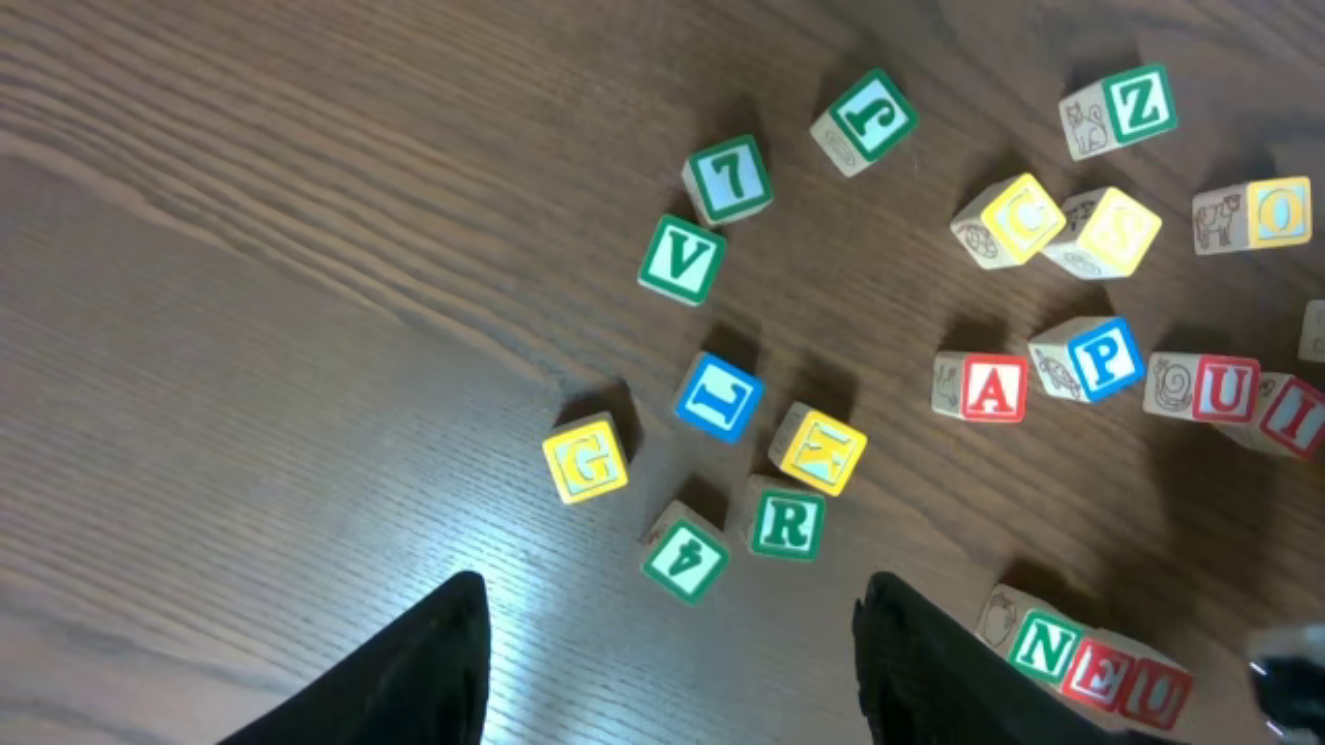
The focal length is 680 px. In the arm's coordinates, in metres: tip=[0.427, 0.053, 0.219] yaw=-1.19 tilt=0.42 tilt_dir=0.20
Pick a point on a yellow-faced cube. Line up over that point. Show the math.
Yellow-faced cube: pixel (582, 445)
Where the gripper would land: (627, 421)
Gap right in the picture ~ -0.020 m
Gap up in the picture ~ -0.006 m
Picture right, in the arm's axes = (cos(yaw), sin(yaw)) = (cos(-1.19), sin(-1.19)) = (0.372, -0.928)
Picture up, in the arm's axes = (-sin(yaw), cos(yaw)) = (0.928, 0.372)
Move = gap right * picture right + gap up * picture up = -0.020 * (0.372, -0.928) + (-0.006) * (0.928, 0.372) = (-0.013, 0.016) m
Goal = tip + move = (0.427, 0.053) + (-0.013, 0.016) = (0.414, 0.069) m
Length of the move = sqrt((-0.013)**2 + 0.016**2) = 0.021 m
Already lined up (within 0.02 m)? 0.021 >= 0.02, so no
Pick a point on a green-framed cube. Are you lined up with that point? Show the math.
Green-framed cube: pixel (688, 249)
Where the gripper would land: (627, 421)
Gap right in the picture ~ 0.025 m
Gap up in the picture ~ 0.077 m
Picture right, in the arm's axes = (cos(yaw), sin(yaw)) = (cos(-1.19), sin(-1.19)) = (0.372, -0.928)
Picture up, in the arm's axes = (-sin(yaw), cos(yaw)) = (0.928, 0.372)
Move = gap right * picture right + gap up * picture up = 0.025 * (0.372, -0.928) + 0.077 * (0.928, 0.372) = (0.081, 0.005) m
Goal = tip + move = (0.427, 0.053) + (0.081, 0.005) = (0.508, 0.058) m
Length of the move = sqrt(0.081**2 + 0.005**2) = 0.081 m
Lined up (within 0.02 m)? 0.081 >= 0.02, so no
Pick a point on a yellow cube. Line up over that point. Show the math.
Yellow cube: pixel (816, 448)
Where the gripper would land: (627, 421)
Gap right in the picture ~ 0.082 m
Gap up in the picture ~ -0.007 m
Picture right, in the arm's axes = (cos(yaw), sin(yaw)) = (cos(-1.19), sin(-1.19)) = (0.372, -0.928)
Picture up, in the arm's axes = (-sin(yaw), cos(yaw)) = (0.928, 0.372)
Move = gap right * picture right + gap up * picture up = 0.082 * (0.372, -0.928) + (-0.007) * (0.928, 0.372) = (0.024, -0.079) m
Goal = tip + move = (0.427, 0.053) + (0.024, -0.079) = (0.451, -0.026) m
Length of the move = sqrt(0.024**2 + (-0.079)**2) = 0.083 m
Already lined up (within 0.02 m)? 0.083 >= 0.02, so no
